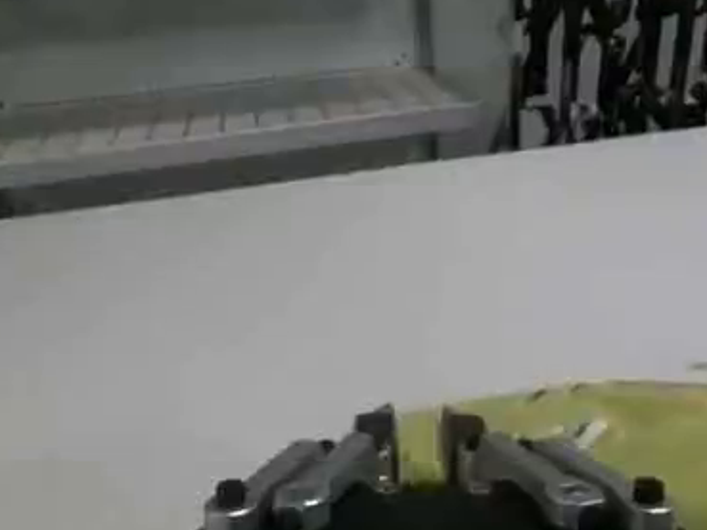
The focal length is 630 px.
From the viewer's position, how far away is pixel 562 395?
272 mm

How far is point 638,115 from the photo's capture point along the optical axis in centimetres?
124.1

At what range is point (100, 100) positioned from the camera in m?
1.257

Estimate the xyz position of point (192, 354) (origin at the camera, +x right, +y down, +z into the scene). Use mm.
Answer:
(-87, 49, 346)

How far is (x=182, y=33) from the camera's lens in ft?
4.120

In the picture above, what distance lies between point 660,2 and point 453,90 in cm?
41.8

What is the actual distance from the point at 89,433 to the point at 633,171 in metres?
0.470

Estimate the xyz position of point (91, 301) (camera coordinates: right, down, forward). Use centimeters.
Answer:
(-16.8, 2.3, 41.1)

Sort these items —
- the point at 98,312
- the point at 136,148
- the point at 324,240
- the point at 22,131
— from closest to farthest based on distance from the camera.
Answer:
the point at 98,312 < the point at 324,240 < the point at 136,148 < the point at 22,131

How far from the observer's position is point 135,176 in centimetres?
132.1

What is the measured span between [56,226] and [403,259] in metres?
0.298

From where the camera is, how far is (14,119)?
1190 millimetres

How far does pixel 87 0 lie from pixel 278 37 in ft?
1.180

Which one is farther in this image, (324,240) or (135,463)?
(324,240)

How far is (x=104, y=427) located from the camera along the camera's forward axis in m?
0.298

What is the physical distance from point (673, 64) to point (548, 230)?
1.015 meters

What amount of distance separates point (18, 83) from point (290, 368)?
3.832 feet

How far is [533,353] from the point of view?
31.8 cm

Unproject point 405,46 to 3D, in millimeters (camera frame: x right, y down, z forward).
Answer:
(111, -462, 1339)

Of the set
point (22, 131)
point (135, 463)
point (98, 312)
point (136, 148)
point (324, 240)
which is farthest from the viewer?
point (22, 131)

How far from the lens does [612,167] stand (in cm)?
55.2

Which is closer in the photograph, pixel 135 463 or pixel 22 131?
pixel 135 463

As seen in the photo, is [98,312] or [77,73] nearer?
[98,312]
